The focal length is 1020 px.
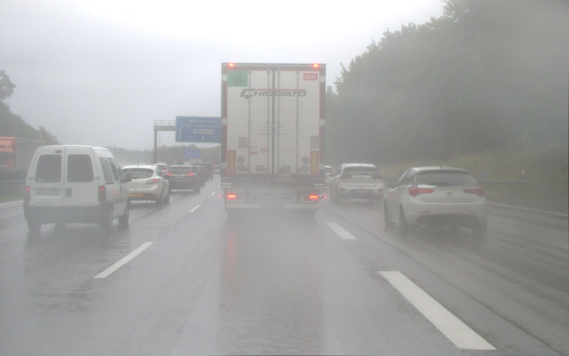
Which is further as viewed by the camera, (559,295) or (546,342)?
(559,295)

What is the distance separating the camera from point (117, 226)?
70.2ft

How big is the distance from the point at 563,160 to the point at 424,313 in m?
51.5

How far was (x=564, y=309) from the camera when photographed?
10.9 m

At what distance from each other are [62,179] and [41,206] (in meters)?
0.71

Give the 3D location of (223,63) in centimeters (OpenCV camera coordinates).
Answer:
(-146, -268, 2484)

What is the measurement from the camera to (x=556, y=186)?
181 ft

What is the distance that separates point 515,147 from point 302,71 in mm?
41553

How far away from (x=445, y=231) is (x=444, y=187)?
33.6 inches

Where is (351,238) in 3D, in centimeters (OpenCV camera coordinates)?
(140, 128, 2065)

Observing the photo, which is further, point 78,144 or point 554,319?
point 78,144

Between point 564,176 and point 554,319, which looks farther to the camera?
point 564,176

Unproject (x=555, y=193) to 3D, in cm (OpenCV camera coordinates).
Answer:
(1456, 100, 5413)

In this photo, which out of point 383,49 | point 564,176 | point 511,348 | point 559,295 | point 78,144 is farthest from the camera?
point 564,176

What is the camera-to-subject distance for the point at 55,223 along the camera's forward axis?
21.6 m

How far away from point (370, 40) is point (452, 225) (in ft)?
21.6

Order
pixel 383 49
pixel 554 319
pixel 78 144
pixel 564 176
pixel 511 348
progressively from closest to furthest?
1. pixel 511 348
2. pixel 554 319
3. pixel 78 144
4. pixel 383 49
5. pixel 564 176

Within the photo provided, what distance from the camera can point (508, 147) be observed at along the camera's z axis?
2524 inches

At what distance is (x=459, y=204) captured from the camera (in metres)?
19.9

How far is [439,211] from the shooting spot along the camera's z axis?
20.0 m

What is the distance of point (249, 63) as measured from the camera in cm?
2495

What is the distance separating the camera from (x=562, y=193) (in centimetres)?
5407

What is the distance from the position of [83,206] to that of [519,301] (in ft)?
39.0
